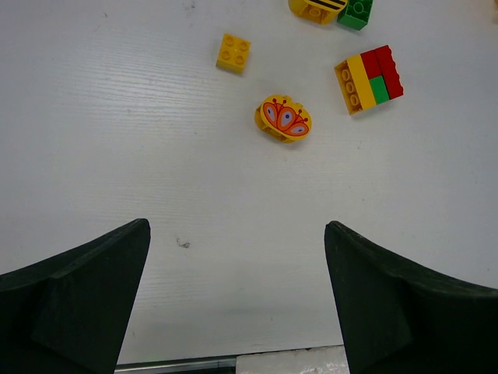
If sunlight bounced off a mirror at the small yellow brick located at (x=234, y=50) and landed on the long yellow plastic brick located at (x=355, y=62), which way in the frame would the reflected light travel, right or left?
Right

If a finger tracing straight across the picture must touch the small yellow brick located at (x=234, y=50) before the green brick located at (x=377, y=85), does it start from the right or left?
Left

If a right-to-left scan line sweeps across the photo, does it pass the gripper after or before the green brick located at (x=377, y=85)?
After

